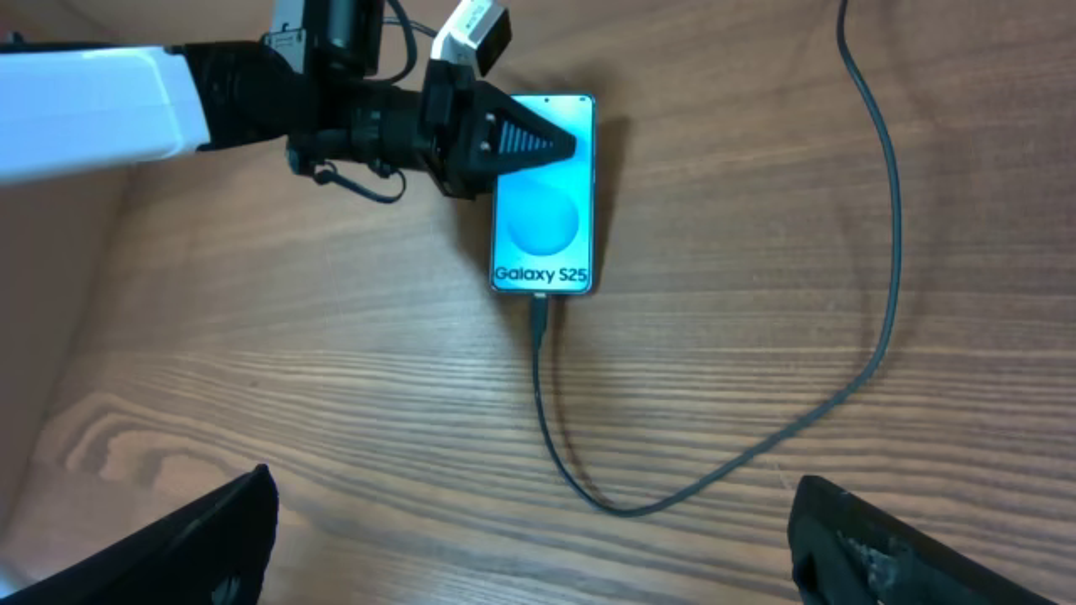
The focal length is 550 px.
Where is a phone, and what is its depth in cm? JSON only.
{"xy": [543, 195], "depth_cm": 38.8}
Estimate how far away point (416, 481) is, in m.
0.402
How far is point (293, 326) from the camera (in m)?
0.530
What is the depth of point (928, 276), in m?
0.280
